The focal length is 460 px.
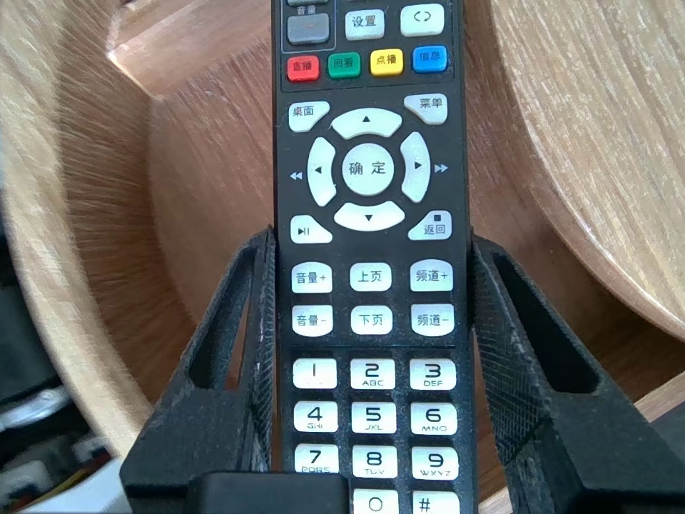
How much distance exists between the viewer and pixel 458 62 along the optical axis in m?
0.110

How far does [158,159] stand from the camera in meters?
0.251

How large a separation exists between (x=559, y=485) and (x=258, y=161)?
222 mm

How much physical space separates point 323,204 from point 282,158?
0.61 inches

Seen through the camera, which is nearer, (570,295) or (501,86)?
(501,86)

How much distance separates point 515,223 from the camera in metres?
0.277

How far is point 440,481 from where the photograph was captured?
4.16 inches

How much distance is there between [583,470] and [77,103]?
195mm

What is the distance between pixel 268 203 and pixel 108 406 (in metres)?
0.141

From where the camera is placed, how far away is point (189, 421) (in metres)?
0.070

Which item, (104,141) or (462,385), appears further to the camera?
(104,141)

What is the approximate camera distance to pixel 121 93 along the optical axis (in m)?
0.212

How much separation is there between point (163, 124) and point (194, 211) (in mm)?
51

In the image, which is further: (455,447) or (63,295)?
(63,295)

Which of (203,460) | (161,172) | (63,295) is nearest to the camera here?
(203,460)

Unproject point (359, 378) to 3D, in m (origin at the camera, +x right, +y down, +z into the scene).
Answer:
(0.004, 0.028, 0.108)

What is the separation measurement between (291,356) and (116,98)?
0.541ft

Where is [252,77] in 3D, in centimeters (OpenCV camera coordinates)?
(-5.0, -9.9, 25.3)

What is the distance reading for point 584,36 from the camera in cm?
17.2

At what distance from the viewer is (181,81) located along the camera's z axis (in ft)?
0.815

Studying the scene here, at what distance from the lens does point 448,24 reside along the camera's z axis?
4.35 inches

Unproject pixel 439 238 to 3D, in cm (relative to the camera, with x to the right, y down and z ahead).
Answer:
(2.2, -0.4, 10.8)

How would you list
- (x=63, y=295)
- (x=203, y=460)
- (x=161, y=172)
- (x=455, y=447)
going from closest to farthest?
(x=203, y=460) → (x=455, y=447) → (x=63, y=295) → (x=161, y=172)
